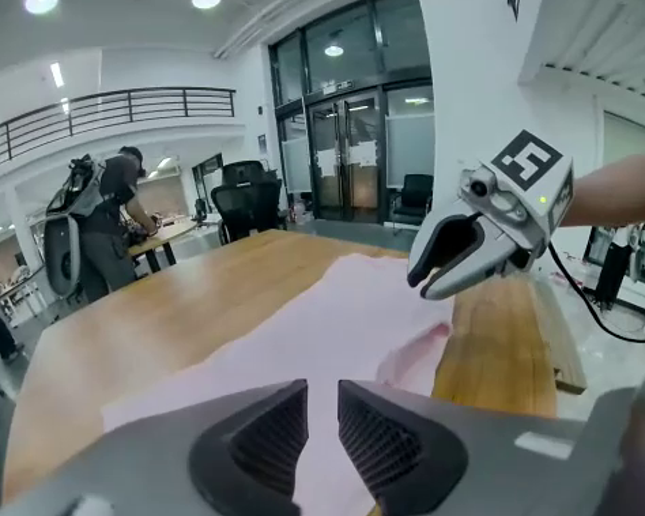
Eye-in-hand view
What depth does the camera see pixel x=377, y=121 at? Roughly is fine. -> It's roughly 3.3 m from the lens.
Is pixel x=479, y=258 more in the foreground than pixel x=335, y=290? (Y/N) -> Y
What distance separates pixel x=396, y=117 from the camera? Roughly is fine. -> 3.2 m or so.
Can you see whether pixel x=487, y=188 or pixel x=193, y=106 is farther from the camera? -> Pixel x=193, y=106, by depth.
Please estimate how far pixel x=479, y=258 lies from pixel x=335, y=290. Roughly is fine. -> About 0.3 m.
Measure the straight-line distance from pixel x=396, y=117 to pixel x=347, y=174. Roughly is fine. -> That's roughly 1.4 m.
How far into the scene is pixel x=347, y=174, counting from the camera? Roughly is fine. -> Around 4.1 m.
